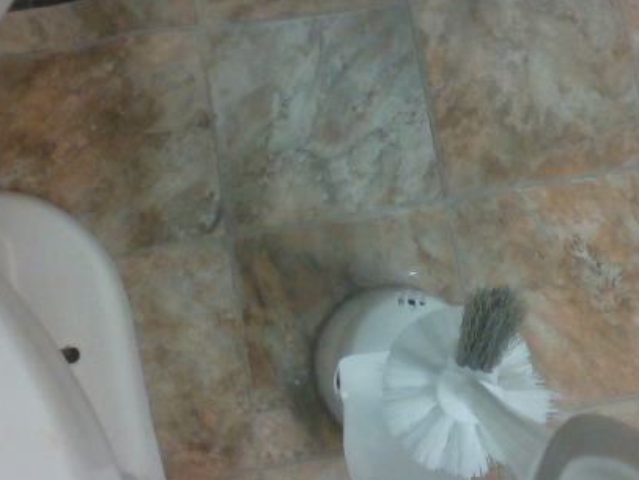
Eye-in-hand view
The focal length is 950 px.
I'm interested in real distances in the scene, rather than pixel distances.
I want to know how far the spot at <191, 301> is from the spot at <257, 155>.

Estimated: 14.4 cm.

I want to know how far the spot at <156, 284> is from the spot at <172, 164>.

Estimated: 10.9 cm.

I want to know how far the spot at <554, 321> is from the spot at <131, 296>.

Estimated: 37.1 cm.

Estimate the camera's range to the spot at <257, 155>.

Around 87.0 cm.

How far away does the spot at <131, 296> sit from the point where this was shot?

Around 84.8 cm.

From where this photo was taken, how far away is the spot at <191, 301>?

The depth is 84.7 cm.

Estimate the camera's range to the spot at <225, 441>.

About 82.4 cm from the camera.

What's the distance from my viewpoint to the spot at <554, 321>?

It's roughly 83.7 cm from the lens.

